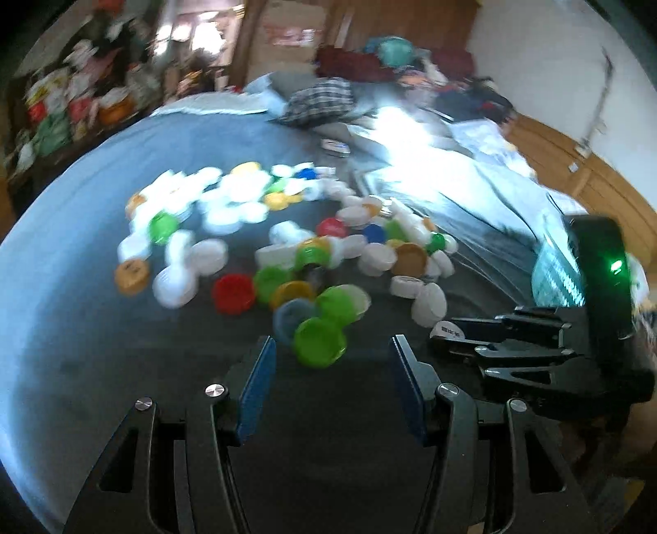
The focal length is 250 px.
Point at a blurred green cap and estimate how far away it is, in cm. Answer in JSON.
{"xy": [319, 342], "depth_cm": 15.0}
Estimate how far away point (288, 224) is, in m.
0.223
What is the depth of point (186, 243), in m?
0.179
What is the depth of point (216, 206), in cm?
23.9
